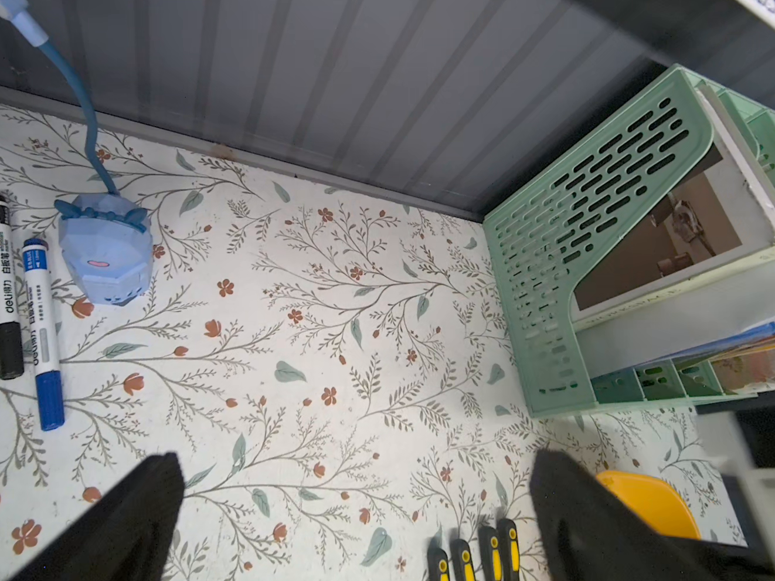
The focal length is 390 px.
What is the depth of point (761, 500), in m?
0.237
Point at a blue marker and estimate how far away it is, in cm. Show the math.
Pixel: (44, 339)
Edge pixels: (34, 238), (52, 429)
Size in pixels = √((52 - 34)² + (429 - 238)²) = 192 px
True size ≈ 14.1 cm
Distance from the camera = focal length × true size / size in pixels = 390 × 14.1 / 192 = 28.6 cm
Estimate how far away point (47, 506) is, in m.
0.269
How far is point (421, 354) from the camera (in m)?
0.439
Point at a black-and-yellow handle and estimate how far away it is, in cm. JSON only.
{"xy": [459, 549], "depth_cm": 36.1}
